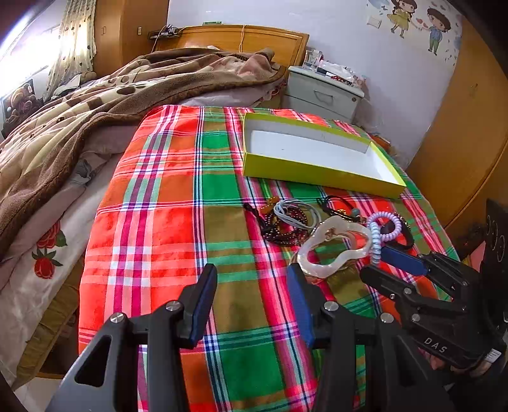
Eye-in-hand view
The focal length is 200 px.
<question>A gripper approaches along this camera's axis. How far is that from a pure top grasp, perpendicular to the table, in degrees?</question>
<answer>43°</answer>
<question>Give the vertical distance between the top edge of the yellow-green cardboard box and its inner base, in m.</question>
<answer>0.030 metres</answer>
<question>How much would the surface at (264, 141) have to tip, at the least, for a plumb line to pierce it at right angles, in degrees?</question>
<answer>1°</answer>
